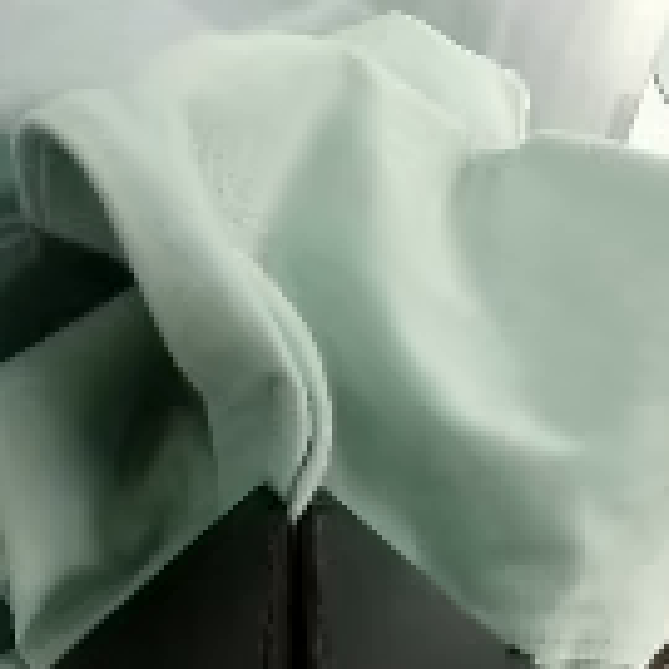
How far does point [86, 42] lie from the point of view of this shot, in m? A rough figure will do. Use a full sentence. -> The camera sees point [86, 42] at a depth of 0.21m.
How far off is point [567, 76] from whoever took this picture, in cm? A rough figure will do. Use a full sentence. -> From the viewpoint of this photo, point [567, 76] is 56cm away.
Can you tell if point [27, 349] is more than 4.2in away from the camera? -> yes
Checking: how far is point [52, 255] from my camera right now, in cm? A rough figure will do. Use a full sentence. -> The distance between the lens and point [52, 255] is 23cm.
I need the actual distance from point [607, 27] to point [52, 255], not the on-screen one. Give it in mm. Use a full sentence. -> Taking depth into account, point [607, 27] and point [52, 255] are 450mm apart.
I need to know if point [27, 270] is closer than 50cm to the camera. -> yes
